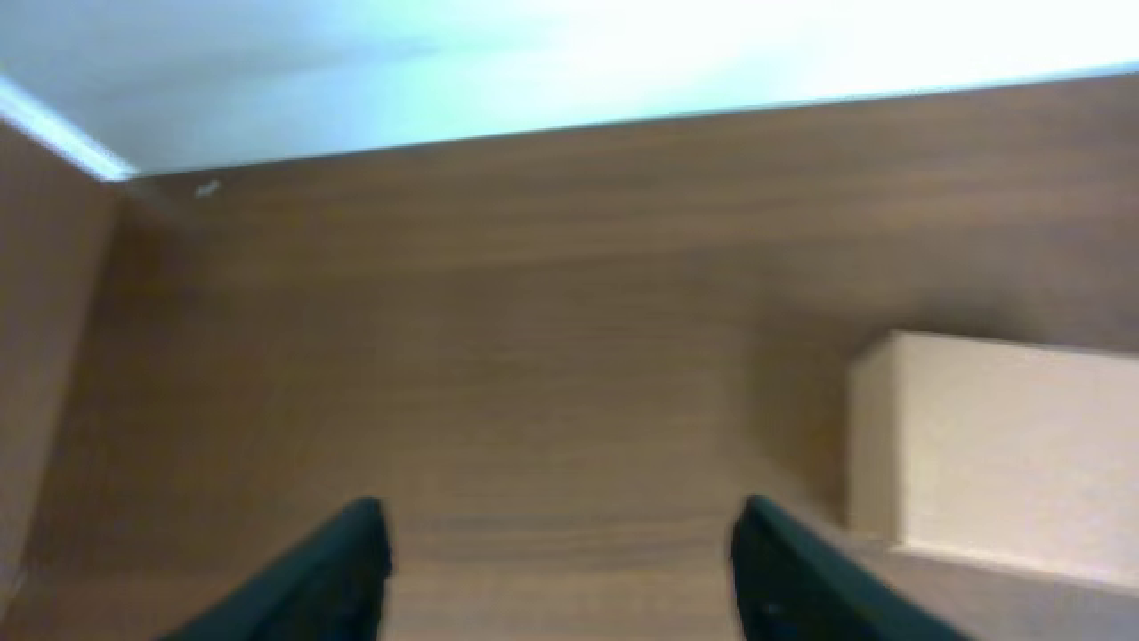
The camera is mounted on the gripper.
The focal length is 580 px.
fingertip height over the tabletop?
roughly 39.0 centimetres
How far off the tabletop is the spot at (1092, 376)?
roughly 10.5 centimetres
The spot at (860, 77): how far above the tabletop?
roughly 3.0 centimetres
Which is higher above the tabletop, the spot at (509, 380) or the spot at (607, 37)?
the spot at (607, 37)
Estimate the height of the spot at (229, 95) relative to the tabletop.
roughly 9.9 centimetres
